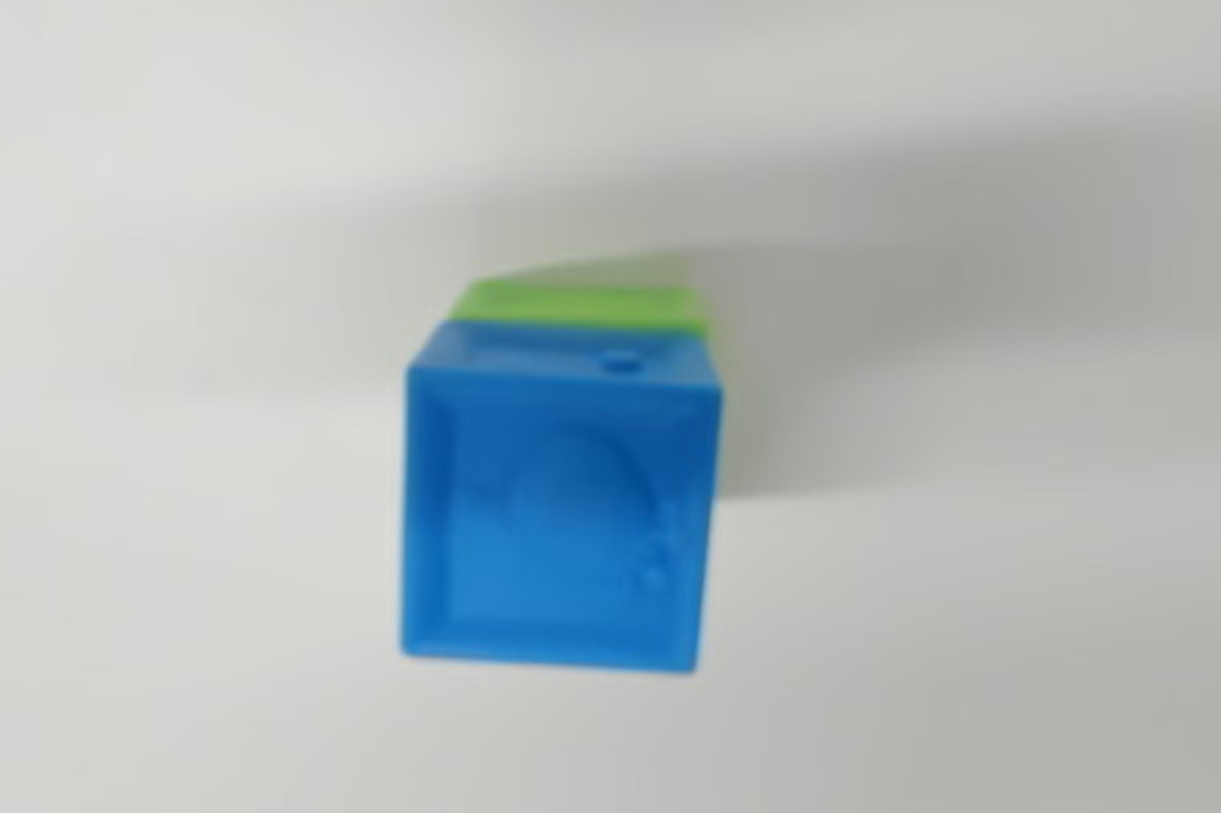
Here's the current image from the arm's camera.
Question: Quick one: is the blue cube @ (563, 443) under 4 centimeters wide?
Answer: nope

